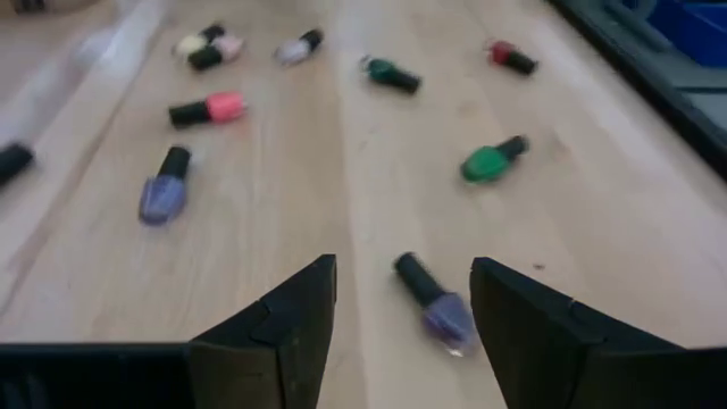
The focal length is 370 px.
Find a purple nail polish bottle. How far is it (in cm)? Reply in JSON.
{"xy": [163, 202], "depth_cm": 23.1}
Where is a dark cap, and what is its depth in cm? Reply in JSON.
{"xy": [175, 164], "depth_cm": 25.2}
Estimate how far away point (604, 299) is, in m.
0.218
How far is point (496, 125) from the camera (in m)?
0.324
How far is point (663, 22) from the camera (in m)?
2.442
